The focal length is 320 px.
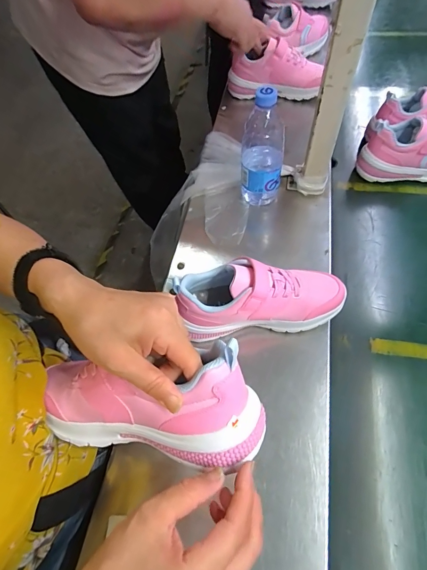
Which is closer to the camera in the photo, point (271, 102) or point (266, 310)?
point (266, 310)

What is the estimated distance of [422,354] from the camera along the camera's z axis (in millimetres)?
481

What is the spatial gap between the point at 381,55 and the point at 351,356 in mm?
997

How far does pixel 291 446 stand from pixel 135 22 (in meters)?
0.702

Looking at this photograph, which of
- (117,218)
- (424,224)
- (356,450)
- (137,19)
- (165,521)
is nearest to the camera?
(165,521)

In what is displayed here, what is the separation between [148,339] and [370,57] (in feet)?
3.803

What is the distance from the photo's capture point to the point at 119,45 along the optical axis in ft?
2.442

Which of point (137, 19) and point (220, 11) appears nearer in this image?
point (137, 19)

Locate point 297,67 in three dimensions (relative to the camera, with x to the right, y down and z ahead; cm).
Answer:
(20.1, -52.4, 77.5)

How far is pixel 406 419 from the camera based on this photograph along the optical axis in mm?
435

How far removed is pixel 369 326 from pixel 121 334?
41.8 centimetres

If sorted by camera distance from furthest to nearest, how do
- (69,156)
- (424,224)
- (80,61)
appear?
(69,156) → (80,61) → (424,224)

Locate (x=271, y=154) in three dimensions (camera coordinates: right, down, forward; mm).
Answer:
(100, -226, 557)

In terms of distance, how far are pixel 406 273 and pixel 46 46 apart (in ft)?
2.970

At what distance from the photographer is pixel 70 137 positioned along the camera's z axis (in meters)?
2.392

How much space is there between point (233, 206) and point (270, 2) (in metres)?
1.010

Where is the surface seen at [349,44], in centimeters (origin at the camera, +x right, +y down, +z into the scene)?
(18.0, -31.8, 42.6)

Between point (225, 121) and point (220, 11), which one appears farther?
point (225, 121)

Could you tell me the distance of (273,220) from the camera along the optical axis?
25.16 inches

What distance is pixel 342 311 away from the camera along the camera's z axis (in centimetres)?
52.6

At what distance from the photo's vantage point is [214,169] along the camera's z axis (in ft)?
2.234

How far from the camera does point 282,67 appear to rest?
0.766m

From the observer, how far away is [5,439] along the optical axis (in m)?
0.253
